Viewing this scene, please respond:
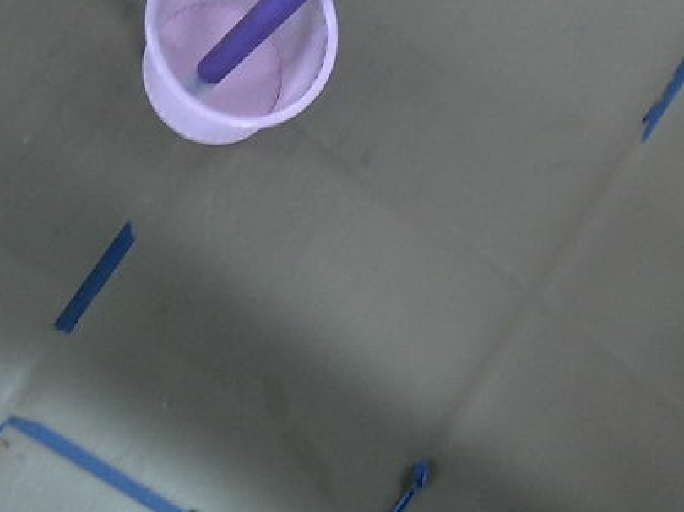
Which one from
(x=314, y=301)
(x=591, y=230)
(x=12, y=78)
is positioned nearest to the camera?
(x=12, y=78)

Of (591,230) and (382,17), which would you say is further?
(591,230)

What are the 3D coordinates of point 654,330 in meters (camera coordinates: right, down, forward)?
(0.215, 0.052, 0.551)

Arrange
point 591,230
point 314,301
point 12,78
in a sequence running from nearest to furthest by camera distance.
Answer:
point 12,78 → point 314,301 → point 591,230

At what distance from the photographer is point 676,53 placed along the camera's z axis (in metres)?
0.55

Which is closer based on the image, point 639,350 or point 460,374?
point 460,374

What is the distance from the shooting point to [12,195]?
0.43 meters

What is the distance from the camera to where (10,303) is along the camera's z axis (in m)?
0.43

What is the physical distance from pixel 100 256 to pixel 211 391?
4.09 inches

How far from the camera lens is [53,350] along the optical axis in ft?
1.44

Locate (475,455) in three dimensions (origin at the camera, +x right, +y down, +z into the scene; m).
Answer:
(0.088, 0.132, 0.517)

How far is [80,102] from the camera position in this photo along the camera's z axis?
436 millimetres

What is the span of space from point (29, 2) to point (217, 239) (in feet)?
0.54

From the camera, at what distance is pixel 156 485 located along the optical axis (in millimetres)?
457

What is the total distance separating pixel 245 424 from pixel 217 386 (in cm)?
3.1

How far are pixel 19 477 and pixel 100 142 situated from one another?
0.20m

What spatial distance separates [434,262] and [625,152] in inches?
6.04

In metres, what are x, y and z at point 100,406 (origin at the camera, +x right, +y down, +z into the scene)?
(-0.141, 0.088, 0.446)

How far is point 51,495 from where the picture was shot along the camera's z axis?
440mm

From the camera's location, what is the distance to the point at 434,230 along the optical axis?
0.50 metres

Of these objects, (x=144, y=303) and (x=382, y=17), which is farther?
(x=382, y=17)

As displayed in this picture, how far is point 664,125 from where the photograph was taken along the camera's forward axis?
1.789 feet

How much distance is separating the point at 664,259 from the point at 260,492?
1.035ft
